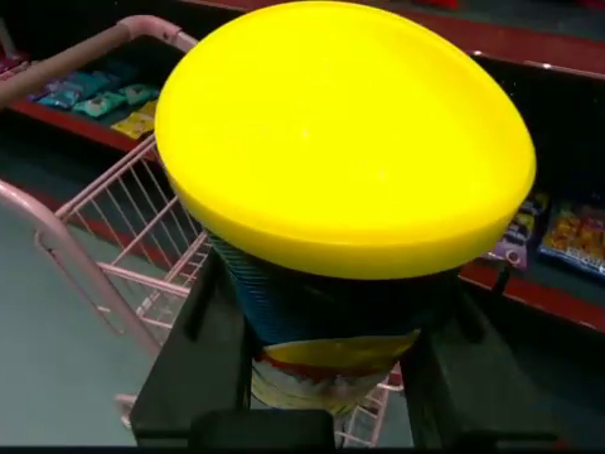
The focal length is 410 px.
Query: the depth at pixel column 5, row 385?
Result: I'd estimate 114.1 cm.
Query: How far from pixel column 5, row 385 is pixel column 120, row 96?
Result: approx 90.1 cm
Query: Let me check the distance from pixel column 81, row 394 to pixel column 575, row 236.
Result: Somewhere around 127.3 cm.
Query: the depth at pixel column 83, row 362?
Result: Pixel column 83, row 362 sits about 118.1 cm away.
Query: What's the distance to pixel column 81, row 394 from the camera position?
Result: 111.9 cm or so.
